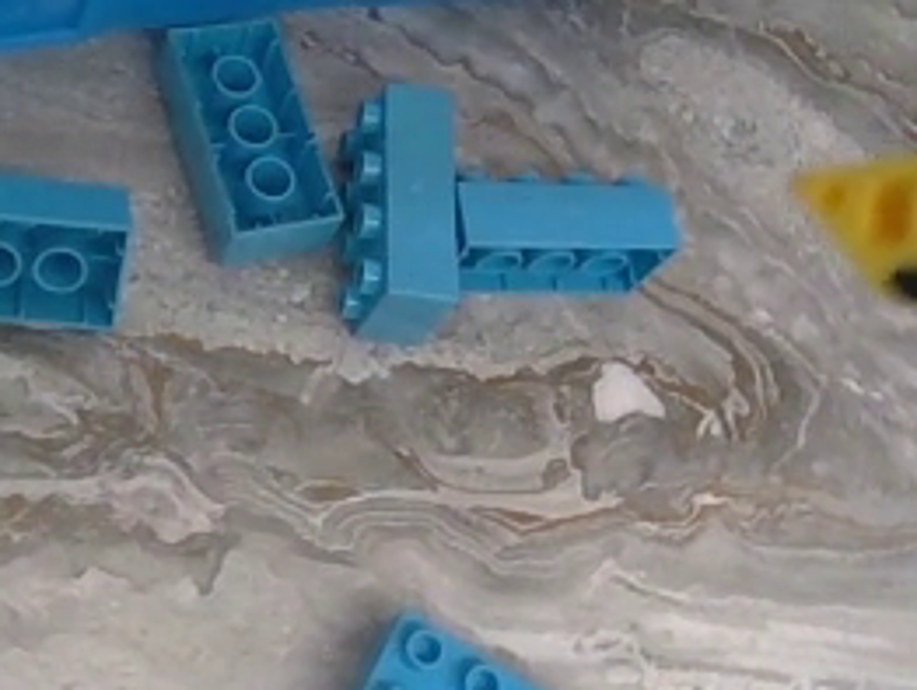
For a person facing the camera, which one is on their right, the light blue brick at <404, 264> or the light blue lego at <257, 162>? the light blue lego
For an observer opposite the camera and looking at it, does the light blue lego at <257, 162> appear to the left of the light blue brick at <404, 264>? no
